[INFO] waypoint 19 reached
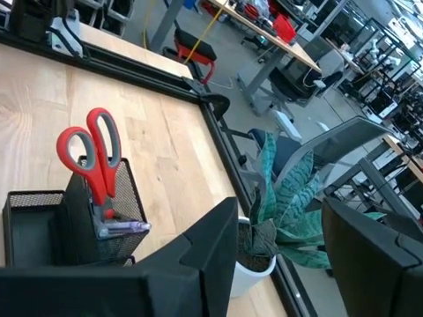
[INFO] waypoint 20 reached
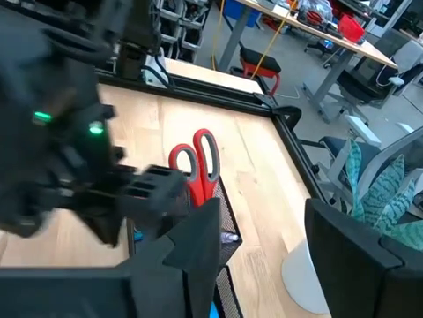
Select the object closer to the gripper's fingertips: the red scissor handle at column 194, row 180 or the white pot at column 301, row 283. the red scissor handle
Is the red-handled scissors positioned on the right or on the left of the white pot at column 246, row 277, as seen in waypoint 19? left
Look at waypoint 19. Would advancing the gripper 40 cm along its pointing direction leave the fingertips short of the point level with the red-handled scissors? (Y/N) N
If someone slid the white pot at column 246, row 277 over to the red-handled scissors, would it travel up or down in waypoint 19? up
